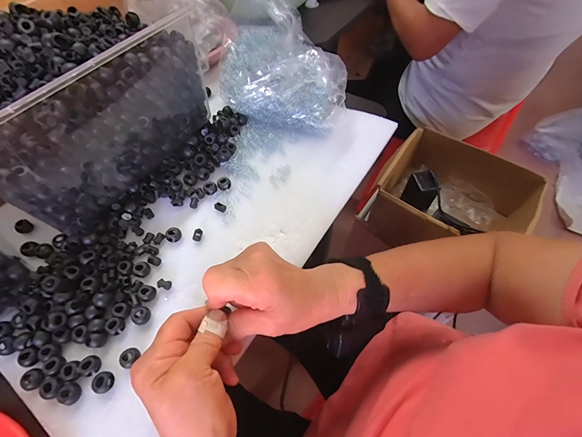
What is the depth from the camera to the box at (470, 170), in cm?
65.7
